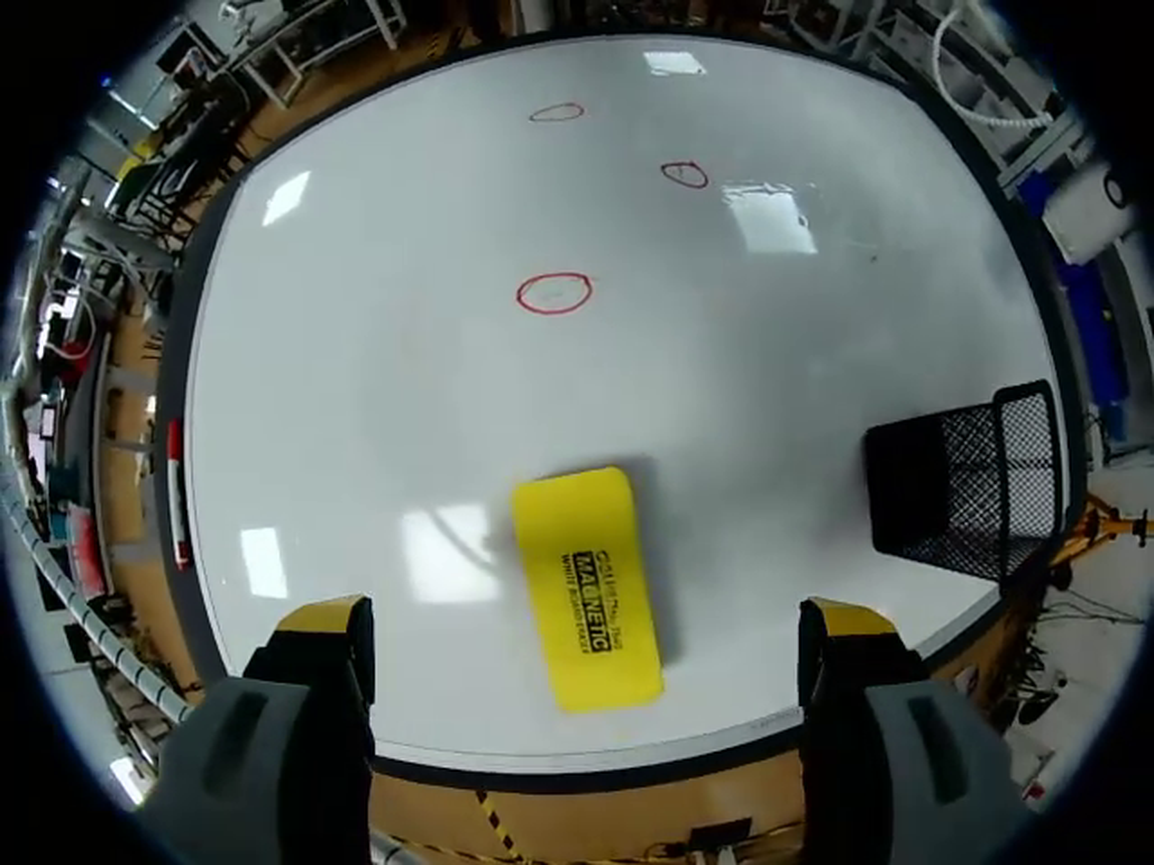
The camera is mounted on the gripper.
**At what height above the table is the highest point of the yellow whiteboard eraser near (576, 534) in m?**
0.027

